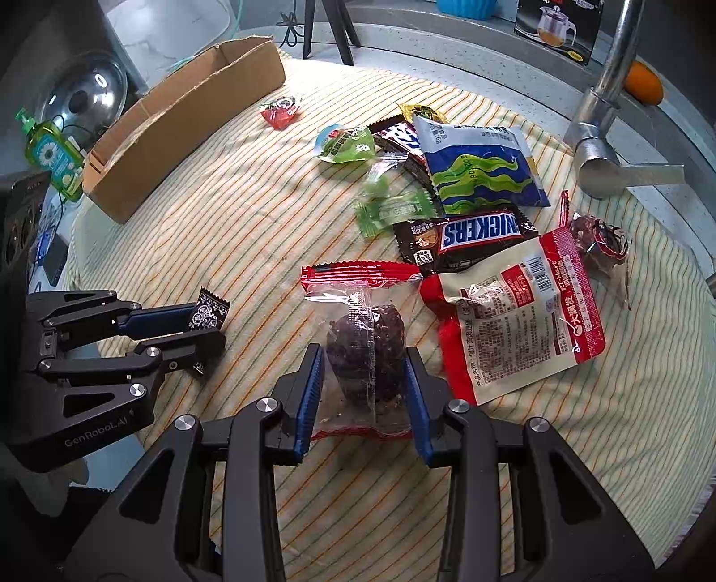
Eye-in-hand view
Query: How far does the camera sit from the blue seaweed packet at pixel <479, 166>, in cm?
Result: Its depth is about 13.5 cm.
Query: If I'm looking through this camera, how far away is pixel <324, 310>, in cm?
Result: It's 11.4 cm away.
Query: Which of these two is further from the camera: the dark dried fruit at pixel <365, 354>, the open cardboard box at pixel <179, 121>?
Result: The open cardboard box, by depth.
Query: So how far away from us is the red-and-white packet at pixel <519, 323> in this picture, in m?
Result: Around 0.122 m.
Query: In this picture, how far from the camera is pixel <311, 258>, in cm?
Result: Its depth is about 16.4 cm.
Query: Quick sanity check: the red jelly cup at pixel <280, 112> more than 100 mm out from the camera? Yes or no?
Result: Yes.
